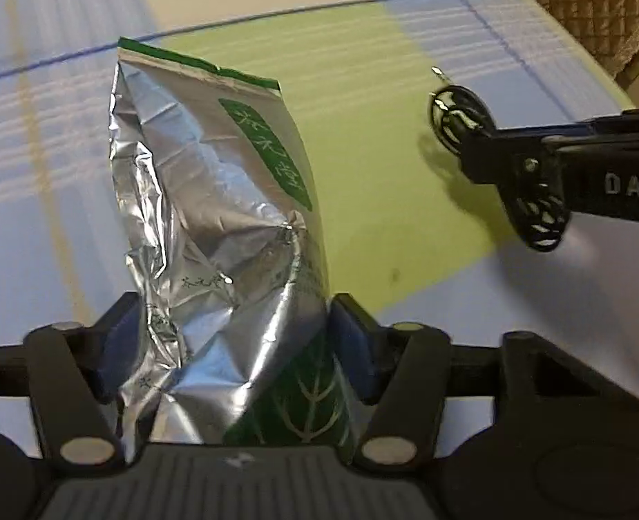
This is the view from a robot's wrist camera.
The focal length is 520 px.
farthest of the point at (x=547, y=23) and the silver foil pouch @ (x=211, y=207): the point at (x=547, y=23)
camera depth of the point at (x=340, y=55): 10.5 inches
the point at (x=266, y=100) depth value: 6.9 inches
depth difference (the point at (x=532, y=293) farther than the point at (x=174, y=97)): 3.0 inches
